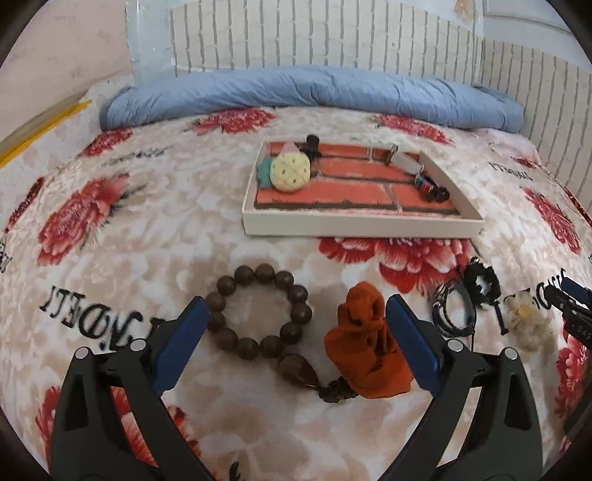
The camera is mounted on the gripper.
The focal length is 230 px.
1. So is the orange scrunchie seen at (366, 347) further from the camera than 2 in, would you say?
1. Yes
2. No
1. Yes
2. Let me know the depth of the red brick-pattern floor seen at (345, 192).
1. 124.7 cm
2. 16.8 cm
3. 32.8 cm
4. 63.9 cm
3. 32.8 cm
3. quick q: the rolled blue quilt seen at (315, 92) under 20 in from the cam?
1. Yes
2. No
2. No
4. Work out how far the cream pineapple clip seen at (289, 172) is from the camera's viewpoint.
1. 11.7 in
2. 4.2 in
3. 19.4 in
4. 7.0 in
1. 11.7 in
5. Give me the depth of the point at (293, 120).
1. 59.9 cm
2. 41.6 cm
1. 59.9 cm
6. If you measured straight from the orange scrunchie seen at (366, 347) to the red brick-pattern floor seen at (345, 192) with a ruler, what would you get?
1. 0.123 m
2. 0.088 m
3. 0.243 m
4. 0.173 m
3. 0.243 m
